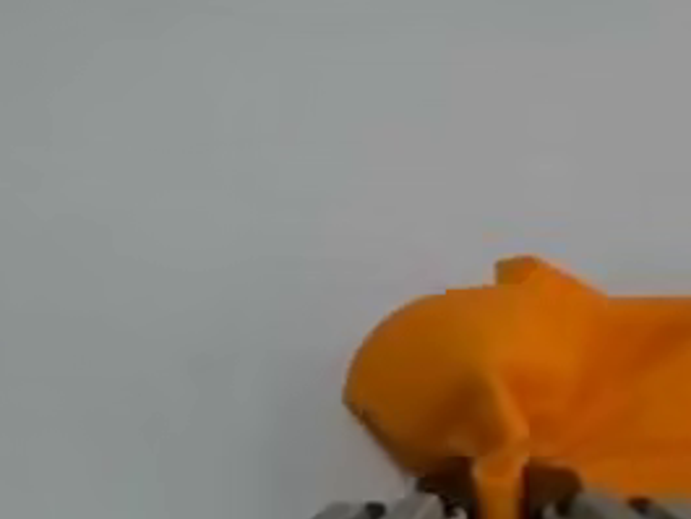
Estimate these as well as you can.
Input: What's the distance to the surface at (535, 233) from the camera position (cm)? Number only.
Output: 31.9
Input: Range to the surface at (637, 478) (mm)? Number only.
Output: 249
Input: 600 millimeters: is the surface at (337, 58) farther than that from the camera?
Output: no
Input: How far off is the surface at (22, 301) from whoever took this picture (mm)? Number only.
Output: 238
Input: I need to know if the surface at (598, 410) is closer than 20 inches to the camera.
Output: yes
